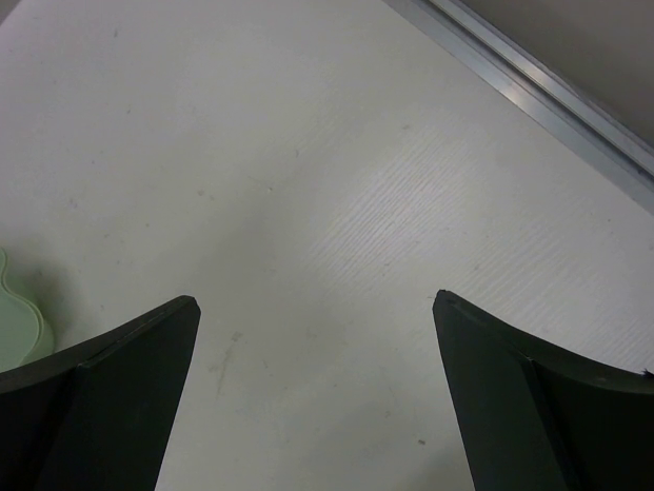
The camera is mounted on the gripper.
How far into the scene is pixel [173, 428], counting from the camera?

34.6 cm.

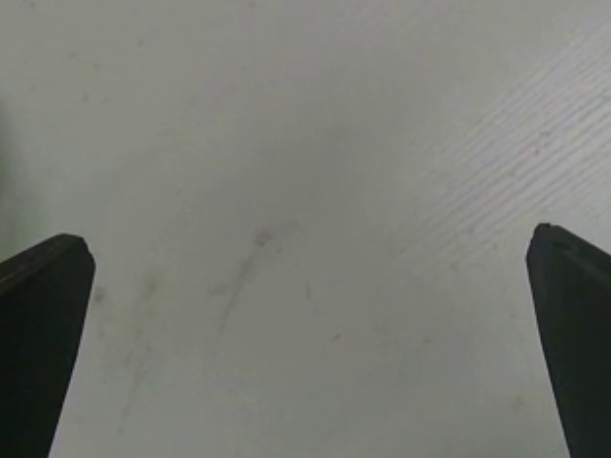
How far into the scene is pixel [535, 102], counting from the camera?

32.3 cm.

